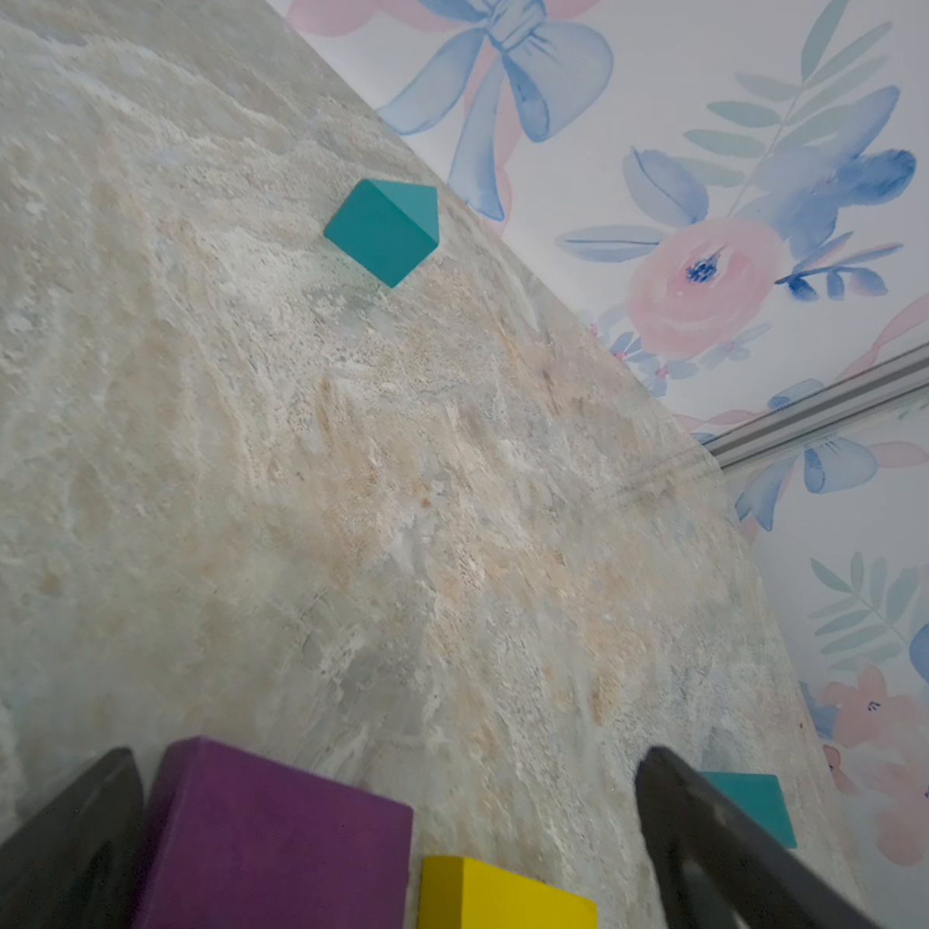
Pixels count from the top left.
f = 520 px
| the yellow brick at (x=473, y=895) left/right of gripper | Right |
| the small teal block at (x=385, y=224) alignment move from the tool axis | 0.3 cm left / 7.7 cm up |
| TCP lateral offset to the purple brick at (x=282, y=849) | 2.2 cm left |
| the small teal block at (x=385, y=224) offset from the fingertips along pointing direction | 17.3 cm |
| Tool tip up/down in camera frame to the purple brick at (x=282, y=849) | Down |
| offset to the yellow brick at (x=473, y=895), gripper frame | 2.0 cm right / 5.9 cm down / 0.9 cm forward |
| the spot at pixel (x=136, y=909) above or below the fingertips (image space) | Below |
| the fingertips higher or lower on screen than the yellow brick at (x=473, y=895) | Higher |
